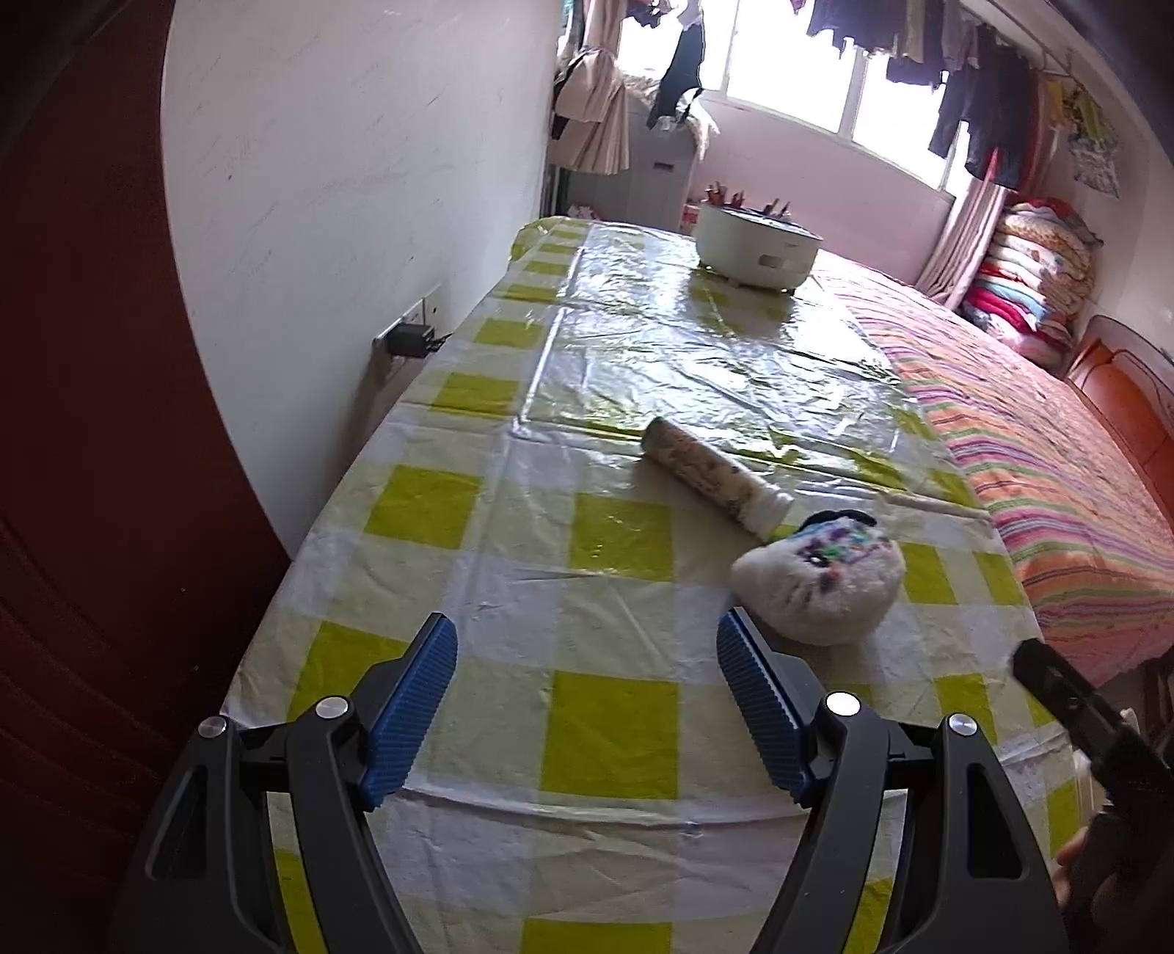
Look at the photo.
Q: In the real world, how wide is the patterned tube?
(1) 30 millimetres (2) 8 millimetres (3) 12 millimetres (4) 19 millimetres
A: 1
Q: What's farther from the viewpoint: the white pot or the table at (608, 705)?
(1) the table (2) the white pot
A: 2
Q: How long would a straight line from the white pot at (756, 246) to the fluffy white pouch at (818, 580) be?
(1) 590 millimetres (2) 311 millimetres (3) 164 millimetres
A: 1
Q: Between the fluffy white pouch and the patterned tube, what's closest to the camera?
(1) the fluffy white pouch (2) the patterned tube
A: 1
